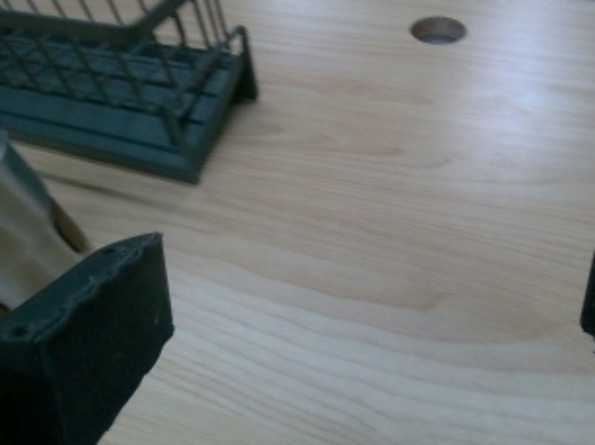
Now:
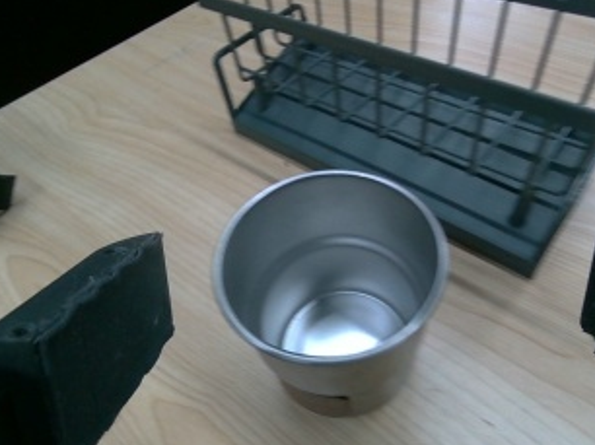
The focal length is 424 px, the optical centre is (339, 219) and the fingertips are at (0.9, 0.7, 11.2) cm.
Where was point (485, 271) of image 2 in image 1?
[159, 187]
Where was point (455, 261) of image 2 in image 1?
[138, 185]
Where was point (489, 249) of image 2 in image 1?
[155, 168]
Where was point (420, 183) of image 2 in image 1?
[111, 131]
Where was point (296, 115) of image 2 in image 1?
out of view
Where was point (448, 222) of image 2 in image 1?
[126, 155]
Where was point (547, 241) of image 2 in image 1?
[206, 153]
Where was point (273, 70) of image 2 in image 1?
out of view
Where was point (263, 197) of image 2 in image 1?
out of view
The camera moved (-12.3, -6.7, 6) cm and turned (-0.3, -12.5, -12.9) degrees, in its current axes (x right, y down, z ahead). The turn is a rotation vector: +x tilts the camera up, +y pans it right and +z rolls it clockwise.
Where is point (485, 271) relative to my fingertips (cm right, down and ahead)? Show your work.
Same point in image 1: (159, 187)
Lens distortion: small
With the camera's turn undone = (159, 187) rotated by (0.3, 12.5, 12.9) degrees = (271, 160)
Parallax in x = 271 − 485 = -214 px
Pixels from centre = 271 − 339 = -68 px
Depth = (focal length × move right − pixels from centre × move ahead) ÷ parallax = (424 × (-12.3) − (-68) × 6) ÷ (-214) = (-5215.2 − (-408)) ÷ (-214) = -4807.2 ÷ (-214) = 22.5 cm
Right of the camera = (x − centre x) × depth ÷ focal length = (485 − 339) × 22.5 ÷ 424 = 7.7 cm
Down from the camera = (y − centre y) × depth ÷ focal length = (271 − 219) × 22.5 ÷ 424 = 2.8 cm
From the fingertips = (right, down, depth) − fingertips = (7.7, 2.8, 22.5) − (0.9, 0.7, 11.2) = (6.8, 2.1, 11.3) cm
Between the fingers? no
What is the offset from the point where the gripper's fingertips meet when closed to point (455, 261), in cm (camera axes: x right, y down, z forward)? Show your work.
Same point in image 1: (138, 185)
Lens distortion: small
With the camera's turn undone = (138, 185) rotated by (0.3, 12.5, 12.9) degrees = (253, 154)
Parallax in x = 253 − 455 = -202 px
Pixels from centre = 253 − 339 = -86 px
Depth = (focal length × move right − pixels from centre × move ahead) ÷ parallax = (424 × (-12.3) − (-86) × 6) ÷ (-202) = (-5215.2 − (-516)) ÷ (-202) = -4699.2 ÷ (-202) = 23.3 cm
Right of the camera = (x − centre x) × depth ÷ focal length = (455 − 339) × 23.3 ÷ 424 = 6.4 cm
Down from the camera = (y − centre y) × depth ÷ focal length = (261 − 219) × 23.3 ÷ 424 = 2.3 cm
From the fingertips = (right, down, depth) − fingertips = (6.4, 2.3, 23.3) − (0.9, 0.7, 11.2) = (5.5, 1.6, 12.1) cm
Between the fingers? no
